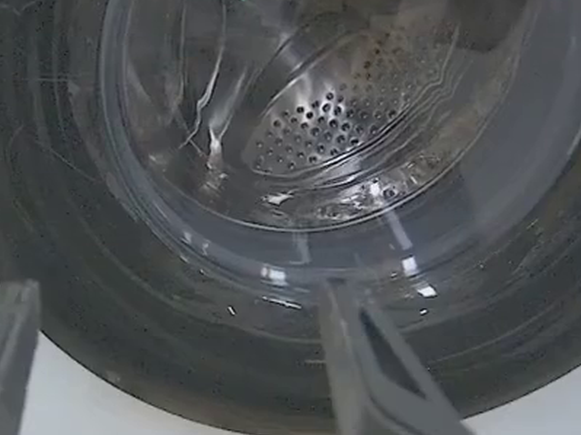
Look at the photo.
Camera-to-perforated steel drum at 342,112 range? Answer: around 51.8 cm
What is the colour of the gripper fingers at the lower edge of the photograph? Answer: The gripper fingers are grey.
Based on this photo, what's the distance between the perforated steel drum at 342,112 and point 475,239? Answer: around 12.9 cm
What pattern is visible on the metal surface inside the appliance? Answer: Rows of small round holes
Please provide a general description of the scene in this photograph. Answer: The photograph shows a close view of the round, glossy door of what appears to be a front-loading washing machine, with a metal drum visible through it. Parts of a gripper extend into the view from the lower edge. A pale surface is visible in the lower corners.
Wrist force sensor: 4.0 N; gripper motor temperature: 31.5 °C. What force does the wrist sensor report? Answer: The wrist sensor reports a force of 4.0 N.
